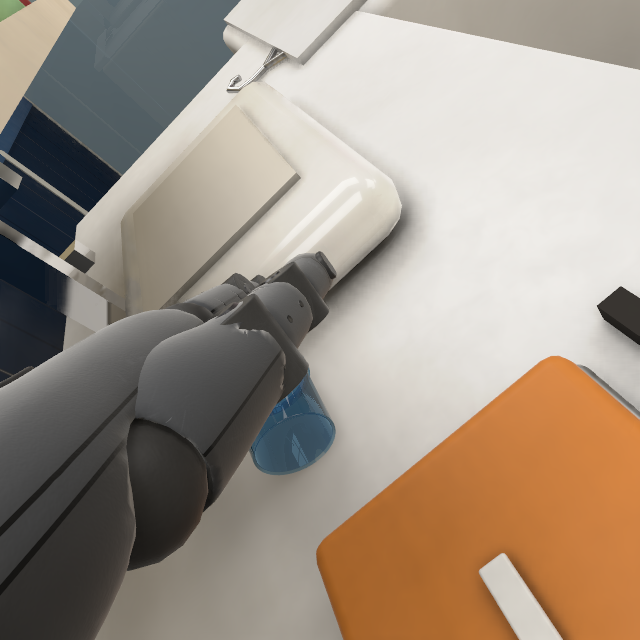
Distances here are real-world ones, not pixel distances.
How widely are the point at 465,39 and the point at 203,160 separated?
0.45m

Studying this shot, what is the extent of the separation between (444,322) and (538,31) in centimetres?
106.1

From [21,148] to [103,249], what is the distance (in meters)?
1.26

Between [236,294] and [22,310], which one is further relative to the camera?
[22,310]

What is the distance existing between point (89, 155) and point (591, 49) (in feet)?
8.38

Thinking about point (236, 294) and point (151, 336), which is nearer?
point (151, 336)

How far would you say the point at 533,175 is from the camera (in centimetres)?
52.2

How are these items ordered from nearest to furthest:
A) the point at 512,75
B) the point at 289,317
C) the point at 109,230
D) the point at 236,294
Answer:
the point at 289,317 → the point at 236,294 → the point at 512,75 → the point at 109,230

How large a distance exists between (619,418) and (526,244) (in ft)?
0.79

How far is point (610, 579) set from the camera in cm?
24.4

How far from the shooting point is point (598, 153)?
1.589ft

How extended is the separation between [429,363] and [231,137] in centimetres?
56.1

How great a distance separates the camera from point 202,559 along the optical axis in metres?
0.53

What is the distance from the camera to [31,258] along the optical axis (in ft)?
2.47

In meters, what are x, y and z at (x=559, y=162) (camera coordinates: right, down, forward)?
(0.237, -0.156, 0.509)

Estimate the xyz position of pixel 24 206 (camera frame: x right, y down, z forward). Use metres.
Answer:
(-1.060, -0.407, 1.841)

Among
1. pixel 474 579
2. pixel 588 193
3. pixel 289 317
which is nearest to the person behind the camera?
pixel 289 317

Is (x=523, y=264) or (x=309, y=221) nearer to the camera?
(x=523, y=264)

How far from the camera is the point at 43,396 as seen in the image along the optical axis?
76 millimetres

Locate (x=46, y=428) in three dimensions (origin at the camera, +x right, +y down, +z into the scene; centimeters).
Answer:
(-3.7, 1.5, 7.0)

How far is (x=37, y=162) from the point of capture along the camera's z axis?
7.301 ft

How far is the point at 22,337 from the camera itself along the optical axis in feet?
4.33

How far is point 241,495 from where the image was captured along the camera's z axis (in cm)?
54.4
